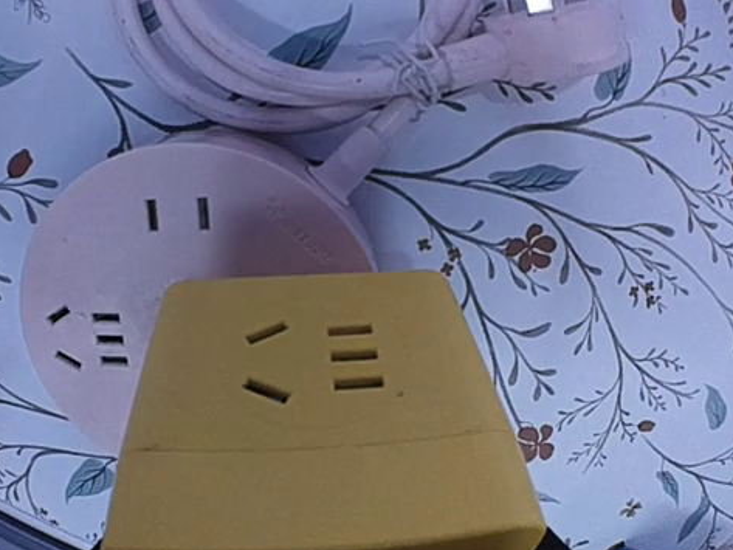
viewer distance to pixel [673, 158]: 15 cm
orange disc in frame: no
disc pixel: [137, 271]
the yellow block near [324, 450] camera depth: 7 cm
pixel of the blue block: blue block not visible
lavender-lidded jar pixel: can't see any lavender-lidded jar
